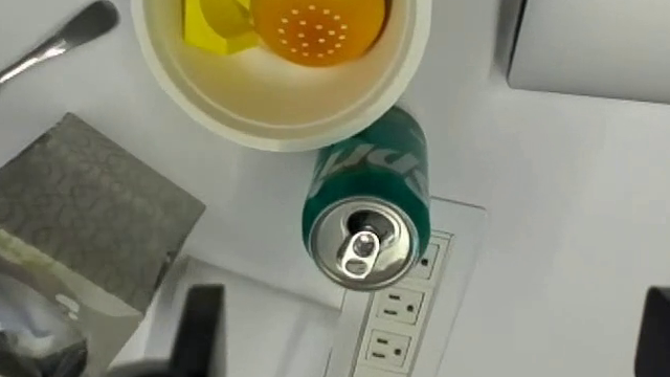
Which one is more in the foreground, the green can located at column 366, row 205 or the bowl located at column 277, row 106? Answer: green can
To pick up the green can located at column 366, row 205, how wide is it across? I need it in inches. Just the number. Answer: 2.4
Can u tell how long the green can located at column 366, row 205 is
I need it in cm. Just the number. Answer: 8.7
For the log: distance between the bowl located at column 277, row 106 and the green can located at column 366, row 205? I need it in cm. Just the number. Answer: 10.1
